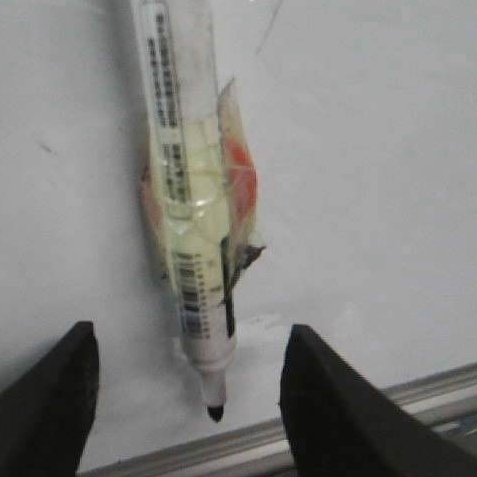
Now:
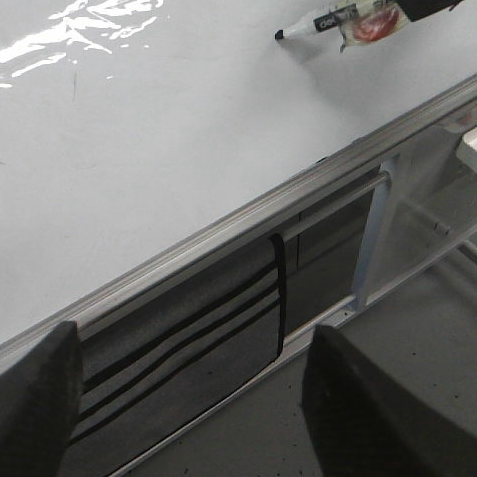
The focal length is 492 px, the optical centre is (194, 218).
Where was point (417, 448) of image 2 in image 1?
on the gripper
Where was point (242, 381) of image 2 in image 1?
out of view
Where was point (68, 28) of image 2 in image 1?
out of view
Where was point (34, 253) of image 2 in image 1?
hidden
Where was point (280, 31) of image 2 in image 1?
out of view
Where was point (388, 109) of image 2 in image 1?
out of view
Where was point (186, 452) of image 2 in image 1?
out of view
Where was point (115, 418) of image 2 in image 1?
out of view
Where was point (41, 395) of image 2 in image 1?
on the gripper
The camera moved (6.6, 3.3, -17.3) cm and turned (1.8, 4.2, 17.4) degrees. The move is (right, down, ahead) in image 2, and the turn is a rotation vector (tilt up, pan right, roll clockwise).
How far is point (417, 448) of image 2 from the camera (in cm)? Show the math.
In image 1: it moves with the camera, so can't triangulate
Depth by eye ~ 6.8 cm
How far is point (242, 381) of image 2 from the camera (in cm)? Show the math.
In image 1: out of view, so can't triangulate
Depth by eye ~ 65.4 cm
